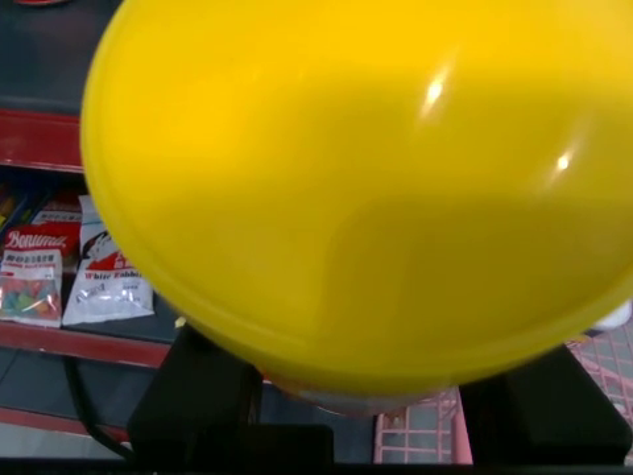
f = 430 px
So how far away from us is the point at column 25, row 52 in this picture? It's roughly 0.353 m from the lens.
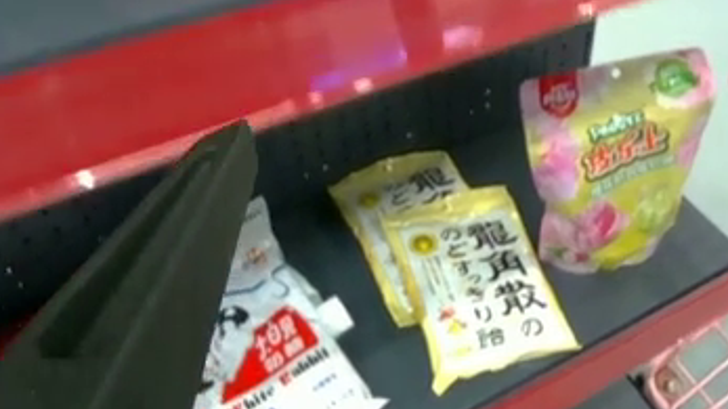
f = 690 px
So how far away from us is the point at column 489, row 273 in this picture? It's roughly 0.620 m from the lens.
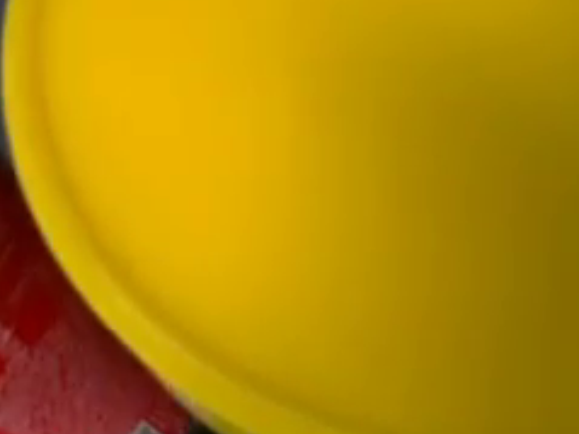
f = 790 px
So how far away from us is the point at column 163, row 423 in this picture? It's roughly 0.267 m from the lens.
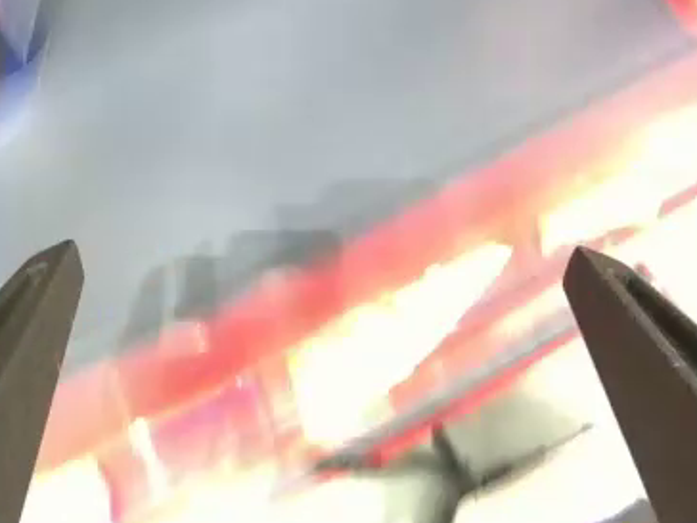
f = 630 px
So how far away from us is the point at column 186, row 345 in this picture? It's roughly 0.225 m from the lens.
